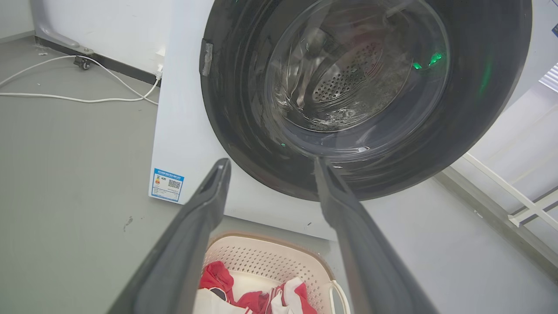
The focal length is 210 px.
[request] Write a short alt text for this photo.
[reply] A gripper points toward a front-loading machine with a basket of red and white fabric below it.
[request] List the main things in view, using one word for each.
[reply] Washer, basket, clothes, gripper, cable, sticker, floor
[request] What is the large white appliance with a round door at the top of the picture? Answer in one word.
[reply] Washer
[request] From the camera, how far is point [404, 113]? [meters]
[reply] Around 0.421 meters.
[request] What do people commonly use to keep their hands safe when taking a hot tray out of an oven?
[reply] Oven mitts
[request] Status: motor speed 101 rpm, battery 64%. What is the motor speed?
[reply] 101 rpm
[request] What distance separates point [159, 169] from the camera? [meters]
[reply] Around 0.506 meters.
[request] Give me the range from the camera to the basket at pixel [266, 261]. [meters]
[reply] Around 0.523 meters.
